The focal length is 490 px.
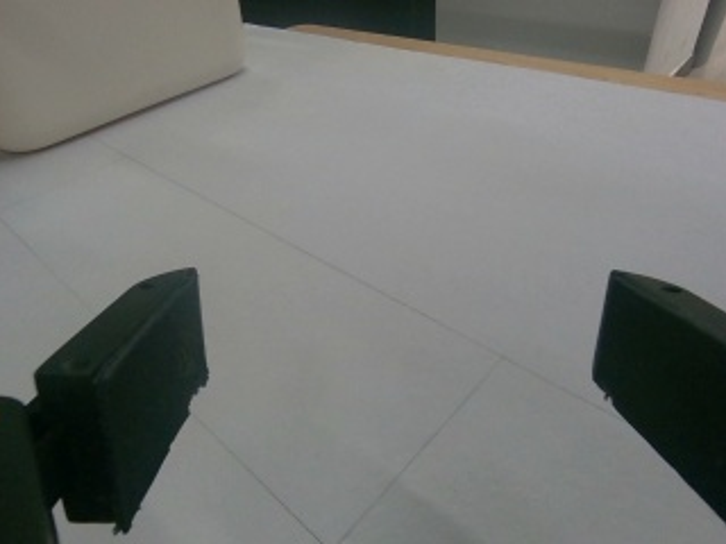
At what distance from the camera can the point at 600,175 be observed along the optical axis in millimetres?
287

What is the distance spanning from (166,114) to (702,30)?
1653mm

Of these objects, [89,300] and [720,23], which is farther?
[720,23]

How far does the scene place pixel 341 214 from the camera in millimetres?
276

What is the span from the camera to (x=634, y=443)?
0.523 feet

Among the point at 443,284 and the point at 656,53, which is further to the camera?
the point at 656,53

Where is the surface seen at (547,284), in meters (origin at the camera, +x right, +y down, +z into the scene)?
(0.082, 0.006, 0.220)

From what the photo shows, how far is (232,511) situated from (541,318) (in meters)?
0.137

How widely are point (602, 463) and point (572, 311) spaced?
0.224 ft

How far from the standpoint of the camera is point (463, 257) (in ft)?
0.784

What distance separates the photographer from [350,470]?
159mm

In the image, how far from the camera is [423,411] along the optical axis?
0.571 feet

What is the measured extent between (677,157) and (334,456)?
0.893 ft

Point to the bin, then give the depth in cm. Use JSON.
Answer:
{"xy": [66, 69], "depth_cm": 34.8}

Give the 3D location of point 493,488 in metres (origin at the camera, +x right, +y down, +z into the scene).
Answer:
(0.040, 0.066, 0.151)

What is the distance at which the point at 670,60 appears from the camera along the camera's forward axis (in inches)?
55.79

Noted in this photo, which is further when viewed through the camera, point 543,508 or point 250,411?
point 250,411

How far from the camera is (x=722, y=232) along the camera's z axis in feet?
0.785
